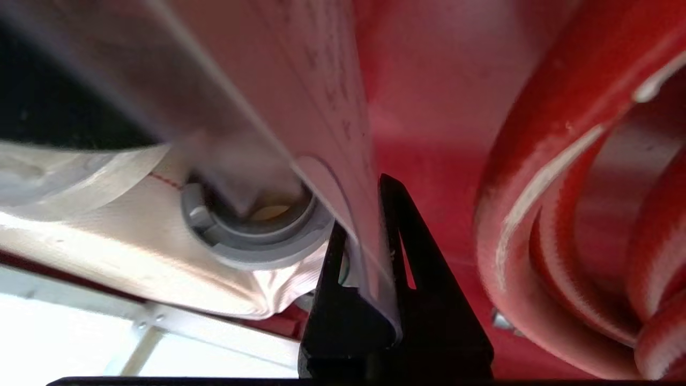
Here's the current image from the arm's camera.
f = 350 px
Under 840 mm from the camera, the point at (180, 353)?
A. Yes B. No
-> A. Yes
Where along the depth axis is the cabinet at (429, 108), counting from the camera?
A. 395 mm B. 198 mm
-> B. 198 mm
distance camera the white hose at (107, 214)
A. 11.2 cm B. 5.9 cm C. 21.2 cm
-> C. 21.2 cm
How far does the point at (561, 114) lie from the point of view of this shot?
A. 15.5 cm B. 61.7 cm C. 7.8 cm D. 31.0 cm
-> C. 7.8 cm
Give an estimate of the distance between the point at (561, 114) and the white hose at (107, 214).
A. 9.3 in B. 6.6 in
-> A. 9.3 in
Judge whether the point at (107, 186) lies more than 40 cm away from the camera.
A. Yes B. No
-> B. No
